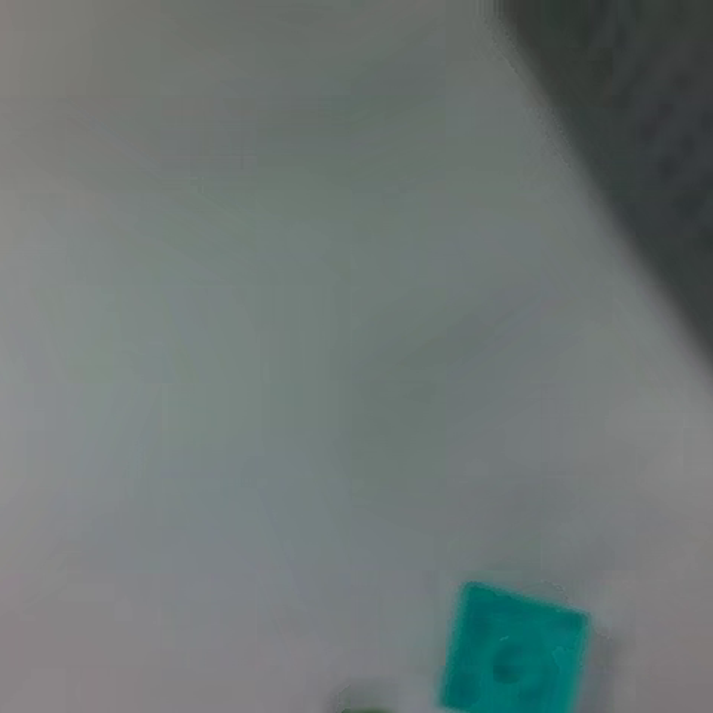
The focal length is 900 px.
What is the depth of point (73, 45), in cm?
28.3
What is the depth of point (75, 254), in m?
0.270
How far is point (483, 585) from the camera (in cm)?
23.9
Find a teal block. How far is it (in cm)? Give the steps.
Pixel: (517, 646)
Opposite edges: (452, 643), (581, 669)
Apparent size = sqrt((581 - 452)**2 + (669 - 643)**2) = 132 px
True size ~ 3.3 cm
Distance = focal length * true size / apparent size = 900 * 3.3 / 132 = 22.5 cm
